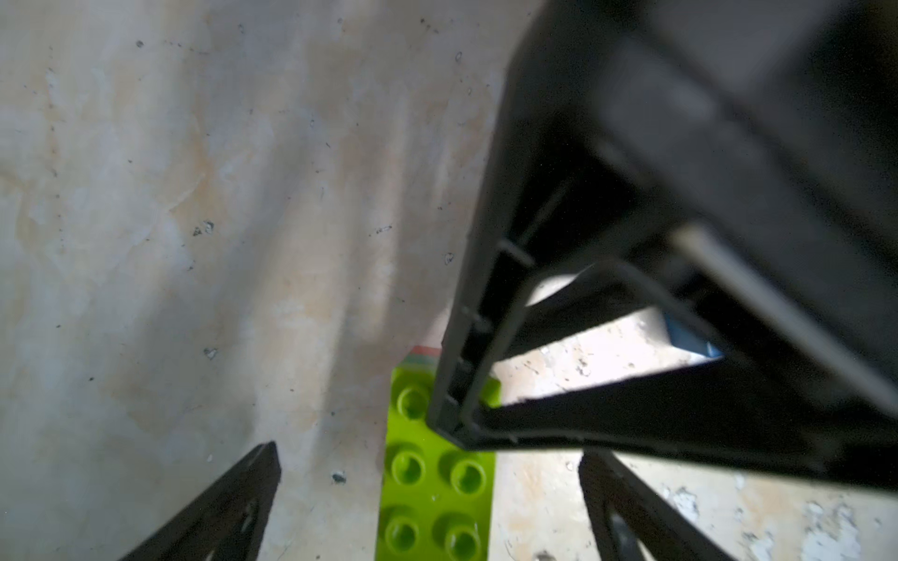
How big is the gap between the gripper tips and the lime-green brick at (432,509)? Close to 0.012 metres.
